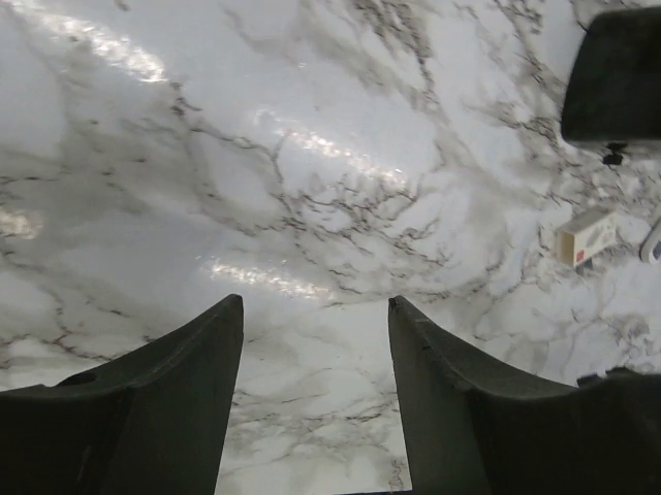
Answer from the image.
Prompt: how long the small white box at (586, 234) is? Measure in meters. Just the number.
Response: 0.056

